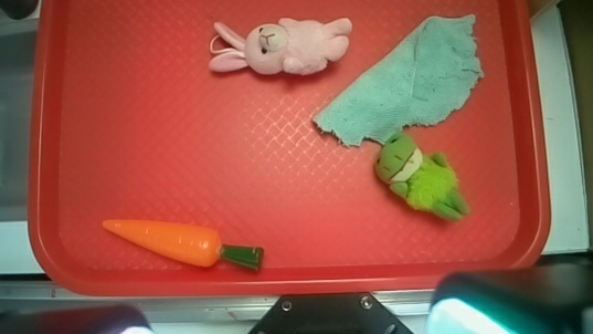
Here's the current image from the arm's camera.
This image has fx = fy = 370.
Could a parallel gripper set to 20 cm close around the cloth? (yes/no)
Yes.
What's the z-distance of the tray from the camera?
29.1 cm.
